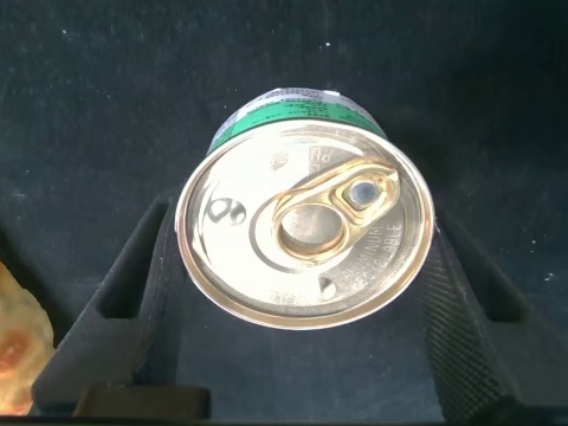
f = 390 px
(1) Which of these two is further from the camera: the point at <330, 289>, the point at <89, 245>?
Solution: The point at <89, 245>.
(2) Please report the distance between the lens and the point at <292, 130>. Use centimeters.
Solution: Around 9.4 cm.
(3) How far away does the point at <275, 200> sit from the point where this was shot, in centimeters?
Solution: Around 10.1 cm.
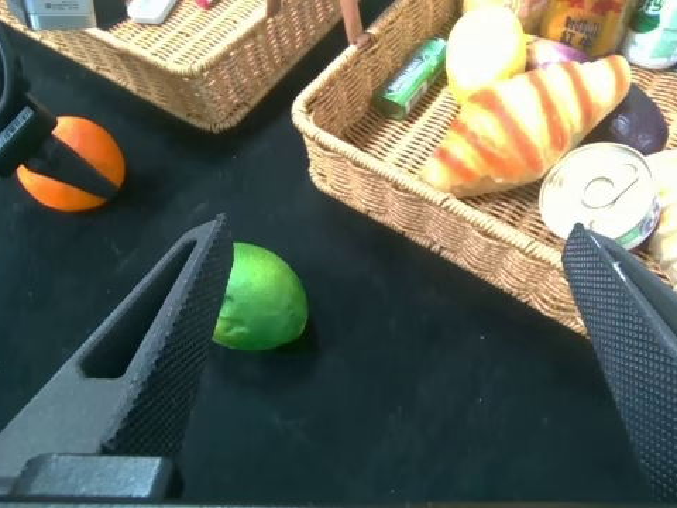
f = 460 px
(4) Which of these two is further from the camera: the point at <350, 476>, the point at <405, 258>?
Solution: The point at <405, 258>.
(5) Please report the distance between the lens and the point at <255, 298>. Use centimeters.
Solution: Around 26.7 cm.
(6) How far away does the point at <90, 371> sit from the point where this was shot, in centimeters?
Solution: Around 8.1 cm.
